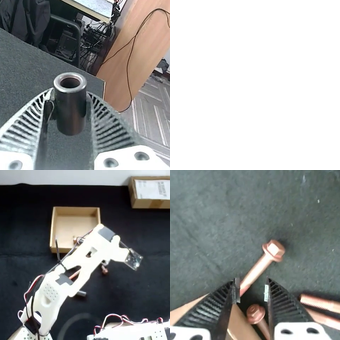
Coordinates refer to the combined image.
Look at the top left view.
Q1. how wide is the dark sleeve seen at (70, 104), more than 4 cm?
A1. no

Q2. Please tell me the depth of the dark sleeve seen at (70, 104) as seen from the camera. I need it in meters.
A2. 0.115 m

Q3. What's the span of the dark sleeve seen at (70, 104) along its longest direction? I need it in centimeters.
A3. 4.3 cm

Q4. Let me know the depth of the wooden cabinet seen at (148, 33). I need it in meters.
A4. 1.362 m

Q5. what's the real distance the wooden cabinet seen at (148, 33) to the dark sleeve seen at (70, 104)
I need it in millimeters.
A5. 1349 mm

